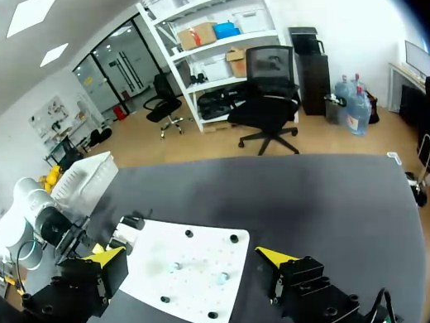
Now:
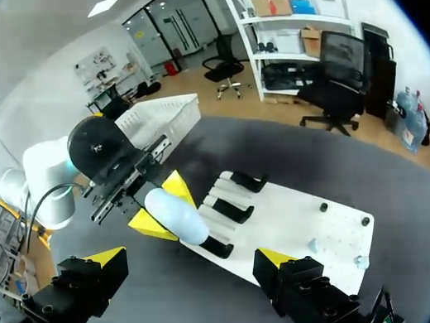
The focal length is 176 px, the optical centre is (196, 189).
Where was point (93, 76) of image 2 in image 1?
[48, 128]
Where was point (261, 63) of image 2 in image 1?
[196, 95]
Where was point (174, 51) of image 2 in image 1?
[122, 94]
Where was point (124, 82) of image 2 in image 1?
[77, 131]
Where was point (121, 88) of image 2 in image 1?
[75, 138]
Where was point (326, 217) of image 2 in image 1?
[192, 242]
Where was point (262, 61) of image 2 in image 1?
[196, 93]
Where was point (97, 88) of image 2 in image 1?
[53, 140]
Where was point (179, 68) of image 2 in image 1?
[127, 111]
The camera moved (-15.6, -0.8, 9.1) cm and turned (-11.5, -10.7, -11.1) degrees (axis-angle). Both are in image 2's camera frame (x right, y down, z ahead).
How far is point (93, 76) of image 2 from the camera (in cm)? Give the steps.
In image 1: (48, 128)
Lens distortion: too large to triangulate
Depth by eye ≈ 301.2 cm
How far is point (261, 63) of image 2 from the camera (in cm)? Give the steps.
In image 1: (196, 95)
Lens distortion: too large to triangulate
Depth by eye ≈ 156.0 cm
